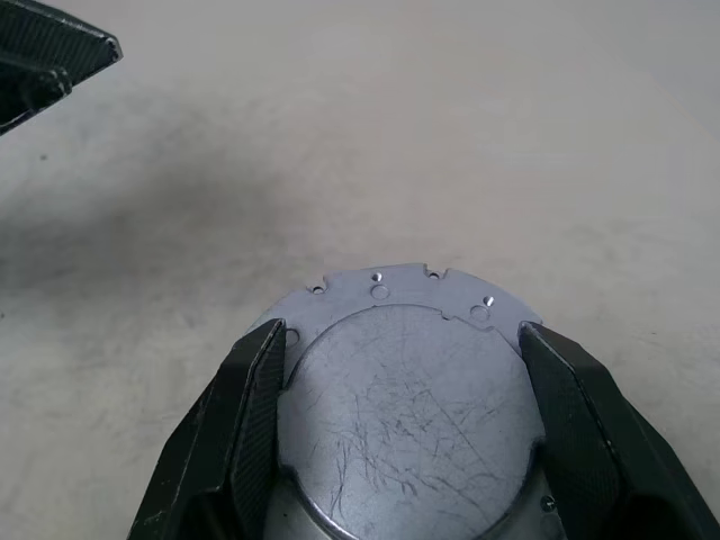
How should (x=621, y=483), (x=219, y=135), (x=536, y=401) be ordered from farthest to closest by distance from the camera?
(x=219, y=135)
(x=536, y=401)
(x=621, y=483)

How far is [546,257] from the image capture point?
0.148 meters

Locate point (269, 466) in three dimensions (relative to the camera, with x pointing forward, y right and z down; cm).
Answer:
(8.4, -1.6, 3.7)

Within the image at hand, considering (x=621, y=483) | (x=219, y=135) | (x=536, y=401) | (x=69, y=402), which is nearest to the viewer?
(x=621, y=483)

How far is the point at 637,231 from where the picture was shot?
0.150 metres

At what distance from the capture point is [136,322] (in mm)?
149

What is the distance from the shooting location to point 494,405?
0.093 metres

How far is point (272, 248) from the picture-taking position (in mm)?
159

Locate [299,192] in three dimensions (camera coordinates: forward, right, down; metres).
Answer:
(0.174, -0.022, -0.030)

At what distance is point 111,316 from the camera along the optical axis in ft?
0.499

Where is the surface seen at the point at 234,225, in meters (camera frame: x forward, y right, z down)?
(0.168, -0.046, -0.016)

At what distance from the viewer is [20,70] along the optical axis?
104 mm

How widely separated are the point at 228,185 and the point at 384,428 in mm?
127

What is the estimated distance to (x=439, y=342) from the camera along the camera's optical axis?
10.2 cm

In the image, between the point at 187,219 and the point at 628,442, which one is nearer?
the point at 628,442

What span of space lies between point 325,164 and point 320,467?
125mm

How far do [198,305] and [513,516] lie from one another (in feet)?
0.367

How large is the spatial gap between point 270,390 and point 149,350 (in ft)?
0.232

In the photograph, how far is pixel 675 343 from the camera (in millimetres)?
121

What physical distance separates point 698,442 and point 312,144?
16.1 cm

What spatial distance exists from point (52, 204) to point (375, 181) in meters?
0.137

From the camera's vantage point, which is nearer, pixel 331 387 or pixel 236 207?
pixel 331 387

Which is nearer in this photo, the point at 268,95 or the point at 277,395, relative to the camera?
the point at 277,395
